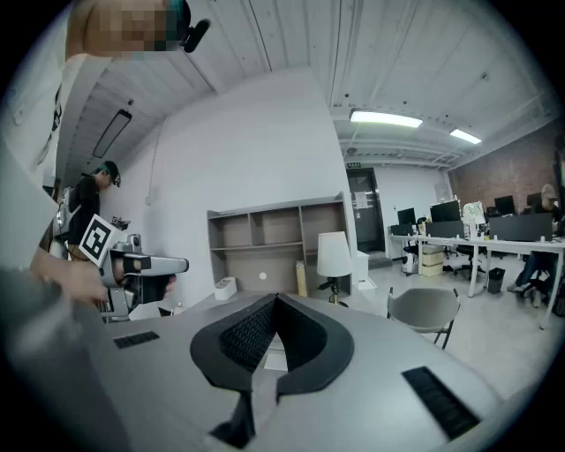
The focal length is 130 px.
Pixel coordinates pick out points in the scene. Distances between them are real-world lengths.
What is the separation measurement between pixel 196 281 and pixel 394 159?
6.391m

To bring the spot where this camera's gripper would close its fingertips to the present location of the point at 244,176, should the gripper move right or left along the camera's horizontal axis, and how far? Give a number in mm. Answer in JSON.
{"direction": "left", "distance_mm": 346}

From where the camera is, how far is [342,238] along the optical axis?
0.619 metres

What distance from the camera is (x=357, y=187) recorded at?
171.49 inches

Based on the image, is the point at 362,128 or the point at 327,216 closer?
the point at 327,216

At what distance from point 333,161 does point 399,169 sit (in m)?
5.457

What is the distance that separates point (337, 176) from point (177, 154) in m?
2.027

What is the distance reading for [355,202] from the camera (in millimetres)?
4351

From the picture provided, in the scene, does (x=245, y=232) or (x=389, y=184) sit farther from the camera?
(x=389, y=184)

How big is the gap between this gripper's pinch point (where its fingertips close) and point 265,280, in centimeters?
112.6

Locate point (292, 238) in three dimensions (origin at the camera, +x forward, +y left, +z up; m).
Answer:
(1.109, -0.100, -0.117)

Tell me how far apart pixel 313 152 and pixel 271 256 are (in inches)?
39.53

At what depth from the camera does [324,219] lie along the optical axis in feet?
3.460

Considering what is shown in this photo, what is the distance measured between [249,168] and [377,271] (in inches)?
167.07

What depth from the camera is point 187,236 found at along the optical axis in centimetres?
134.9

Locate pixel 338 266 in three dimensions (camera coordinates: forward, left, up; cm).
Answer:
(60.1, -27.9, -20.0)

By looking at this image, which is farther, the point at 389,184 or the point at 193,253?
the point at 389,184

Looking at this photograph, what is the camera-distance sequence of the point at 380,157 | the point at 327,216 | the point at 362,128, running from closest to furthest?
the point at 327,216 < the point at 362,128 < the point at 380,157

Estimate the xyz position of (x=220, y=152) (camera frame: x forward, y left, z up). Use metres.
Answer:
(1.291, 0.663, 0.798)

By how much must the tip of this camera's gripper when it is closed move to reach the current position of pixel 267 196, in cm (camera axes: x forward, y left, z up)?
(106.8, 10.7, 30.8)

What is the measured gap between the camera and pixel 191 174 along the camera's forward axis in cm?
136.4

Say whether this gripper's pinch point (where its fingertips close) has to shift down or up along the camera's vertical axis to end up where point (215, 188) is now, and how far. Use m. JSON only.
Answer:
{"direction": "up", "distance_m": 0.432}

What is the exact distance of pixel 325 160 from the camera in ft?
3.555

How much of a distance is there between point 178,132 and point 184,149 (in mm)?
444

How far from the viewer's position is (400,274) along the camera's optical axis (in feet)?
8.850

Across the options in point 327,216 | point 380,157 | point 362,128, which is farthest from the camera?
point 380,157

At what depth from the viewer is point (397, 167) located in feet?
13.354
